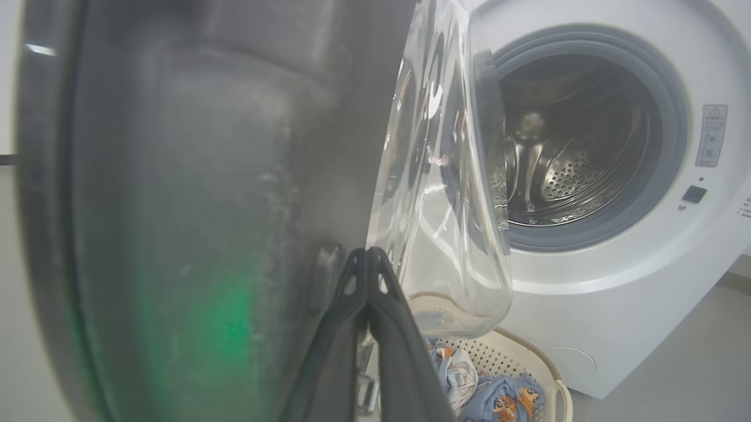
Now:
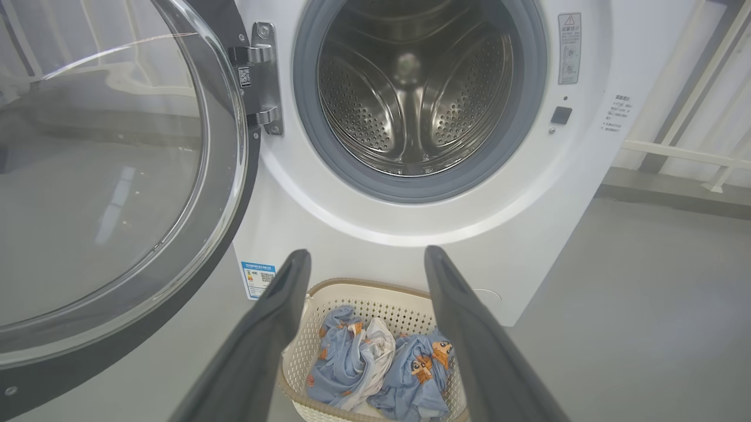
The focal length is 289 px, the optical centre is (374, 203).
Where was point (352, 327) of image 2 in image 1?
[441, 350]
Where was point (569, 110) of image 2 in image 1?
[703, 191]
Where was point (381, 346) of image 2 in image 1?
[464, 377]
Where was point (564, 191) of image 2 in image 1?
[688, 269]
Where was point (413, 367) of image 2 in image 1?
[495, 405]
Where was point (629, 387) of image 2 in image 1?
out of view
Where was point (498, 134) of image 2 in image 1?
[624, 201]
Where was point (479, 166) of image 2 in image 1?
[598, 227]
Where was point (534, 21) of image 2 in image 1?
[678, 106]
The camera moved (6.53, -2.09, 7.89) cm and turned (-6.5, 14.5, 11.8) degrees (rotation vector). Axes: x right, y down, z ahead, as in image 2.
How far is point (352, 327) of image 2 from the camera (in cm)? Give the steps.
Same point in image 1: (441, 350)
Lens distortion: small
Corrected for the turn = (441, 350) rotated by (6.5, -14.5, -11.8) degrees = (389, 299)
Shift in x = 389 − 352 = 37 px
Pixels from centre = 389 − 374 = 15 px
Depth = (focal length × move right − pixels from centre × move ahead) ÷ shift = (289 × 6.53 − 15 × 7.89) ÷ 37 = (1887.17 − 118.35) ÷ 37 = 1768.82 ÷ 37 = 47.8 cm
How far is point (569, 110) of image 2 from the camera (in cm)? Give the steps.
Same point in image 1: (703, 191)
Lens distortion: too large to triangulate
Depth by eye ≈ 36.2 cm
